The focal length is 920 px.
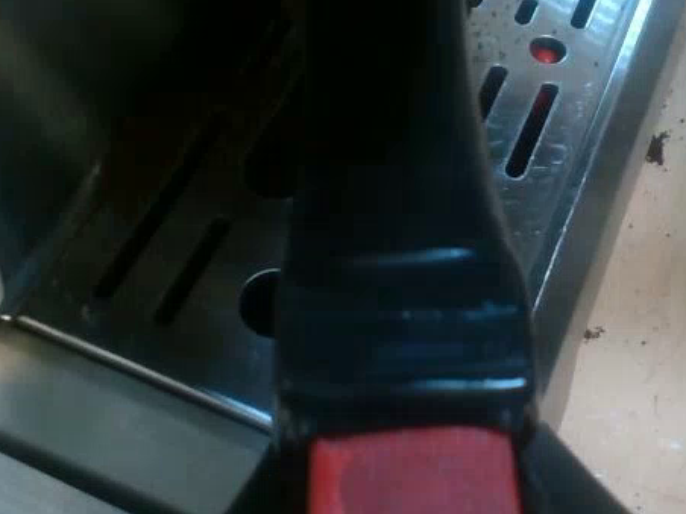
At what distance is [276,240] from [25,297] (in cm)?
6.1

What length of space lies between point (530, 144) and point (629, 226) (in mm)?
74

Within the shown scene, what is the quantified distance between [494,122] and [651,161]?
94mm

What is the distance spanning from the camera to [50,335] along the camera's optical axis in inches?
8.53

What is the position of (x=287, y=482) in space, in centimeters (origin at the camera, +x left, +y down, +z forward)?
(0.6, 2.5, 10.0)

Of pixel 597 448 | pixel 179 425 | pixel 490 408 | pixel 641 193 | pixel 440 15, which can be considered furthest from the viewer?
pixel 641 193

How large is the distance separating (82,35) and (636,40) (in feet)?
0.523

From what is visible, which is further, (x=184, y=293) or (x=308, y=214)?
(x=184, y=293)

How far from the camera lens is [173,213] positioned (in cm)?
23.5

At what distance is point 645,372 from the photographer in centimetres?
28.1

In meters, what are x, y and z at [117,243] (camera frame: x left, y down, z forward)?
(0.056, -0.003, 0.229)

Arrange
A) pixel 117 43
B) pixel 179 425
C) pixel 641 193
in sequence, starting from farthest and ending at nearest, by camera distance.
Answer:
1. pixel 641 193
2. pixel 117 43
3. pixel 179 425

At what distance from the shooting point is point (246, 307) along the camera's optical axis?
0.223m

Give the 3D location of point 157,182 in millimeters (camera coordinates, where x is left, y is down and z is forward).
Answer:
(48, -19, 240)

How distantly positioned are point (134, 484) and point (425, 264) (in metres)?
0.135

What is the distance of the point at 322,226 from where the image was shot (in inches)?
3.74

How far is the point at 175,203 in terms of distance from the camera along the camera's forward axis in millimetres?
237

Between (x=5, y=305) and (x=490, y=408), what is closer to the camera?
(x=490, y=408)

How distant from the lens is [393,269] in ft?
0.299

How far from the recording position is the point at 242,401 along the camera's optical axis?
0.210 m

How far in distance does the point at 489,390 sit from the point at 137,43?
182 mm

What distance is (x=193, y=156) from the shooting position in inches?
9.64
